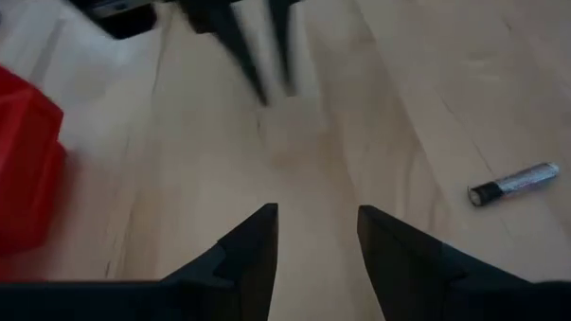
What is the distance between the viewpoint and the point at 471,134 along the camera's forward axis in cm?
17.9

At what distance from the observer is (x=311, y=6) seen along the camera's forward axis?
0.911 ft

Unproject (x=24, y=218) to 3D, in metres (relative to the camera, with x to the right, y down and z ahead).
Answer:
(-0.148, 0.033, 0.173)

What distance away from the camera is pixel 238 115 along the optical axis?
22.3cm

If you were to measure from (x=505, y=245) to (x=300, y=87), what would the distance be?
0.514ft

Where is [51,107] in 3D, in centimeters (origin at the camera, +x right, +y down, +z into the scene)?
(-16.1, -3.7, 21.2)

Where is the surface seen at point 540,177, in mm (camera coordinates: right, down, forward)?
(131, 9, 154)

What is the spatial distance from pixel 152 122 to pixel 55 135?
64 millimetres

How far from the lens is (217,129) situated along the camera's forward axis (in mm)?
220

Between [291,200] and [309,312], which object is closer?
[309,312]

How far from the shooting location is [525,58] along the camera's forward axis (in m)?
0.201

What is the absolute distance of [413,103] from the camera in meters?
0.198

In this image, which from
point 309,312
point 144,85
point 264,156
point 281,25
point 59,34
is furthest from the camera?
point 59,34

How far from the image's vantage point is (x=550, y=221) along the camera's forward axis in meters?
0.146

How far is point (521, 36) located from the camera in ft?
0.694

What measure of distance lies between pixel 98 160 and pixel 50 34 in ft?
0.721

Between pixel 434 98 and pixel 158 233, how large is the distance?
193 millimetres

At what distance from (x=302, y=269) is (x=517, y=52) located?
203 millimetres

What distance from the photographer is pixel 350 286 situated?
148 millimetres

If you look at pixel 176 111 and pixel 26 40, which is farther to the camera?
pixel 26 40

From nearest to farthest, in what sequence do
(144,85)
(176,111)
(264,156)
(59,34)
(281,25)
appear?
(281,25) < (264,156) < (176,111) < (144,85) < (59,34)

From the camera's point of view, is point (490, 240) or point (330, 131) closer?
point (490, 240)
